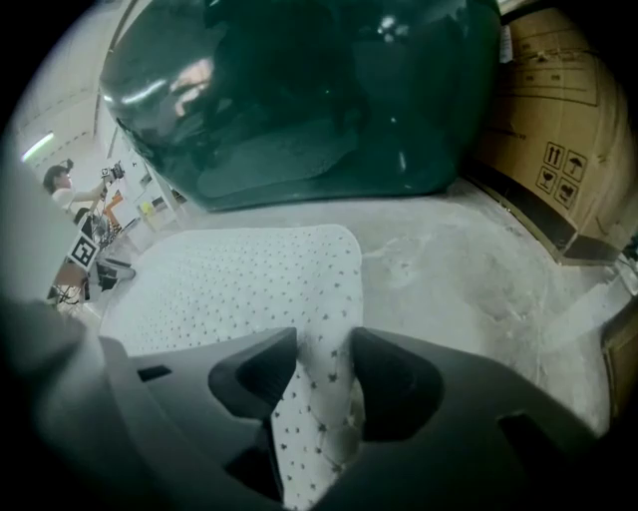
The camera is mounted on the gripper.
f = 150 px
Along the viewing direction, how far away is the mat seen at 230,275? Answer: 7.1 in
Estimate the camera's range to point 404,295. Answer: 5.3 in
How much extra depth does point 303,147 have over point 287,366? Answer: 4.9 in
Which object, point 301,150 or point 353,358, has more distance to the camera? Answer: Point 301,150
